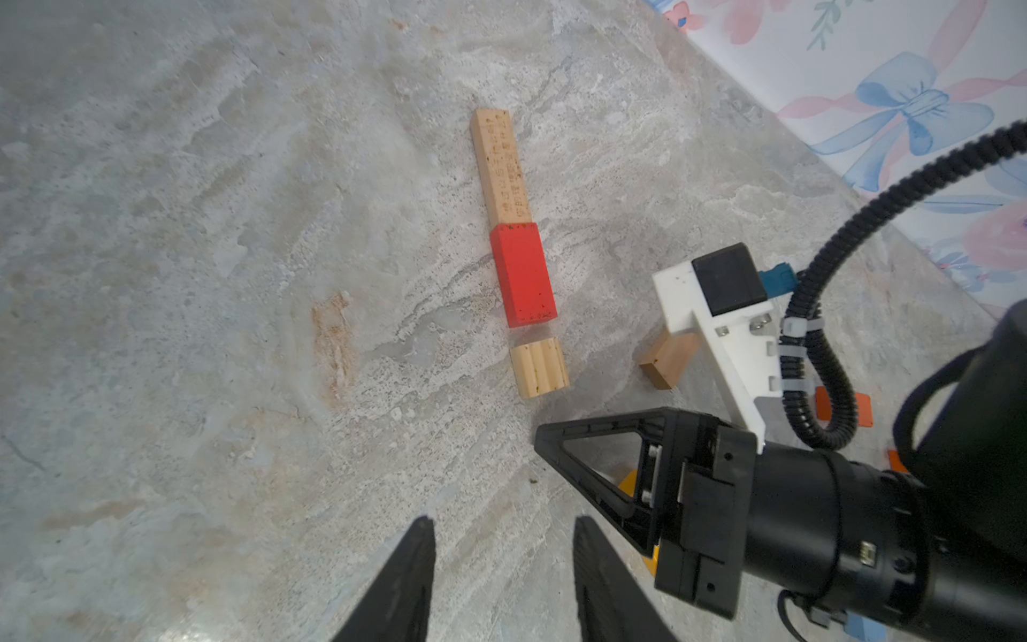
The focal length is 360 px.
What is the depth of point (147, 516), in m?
0.149
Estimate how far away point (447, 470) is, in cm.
19.7
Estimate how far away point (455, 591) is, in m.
0.188
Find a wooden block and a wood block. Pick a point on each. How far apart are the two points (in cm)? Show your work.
Wooden block: pixel (539, 368), depth ≈ 21.4 cm
Wood block: pixel (668, 355), depth ≈ 25.7 cm
Difference in the image plane ≈ 9.6 cm
Depth difference = 25.7 − 21.4 = 4.3 cm
Straight-line distance = √(difference in the image plane² + depth difference²) = √(9.6² + 4.3²) = 10.5 cm
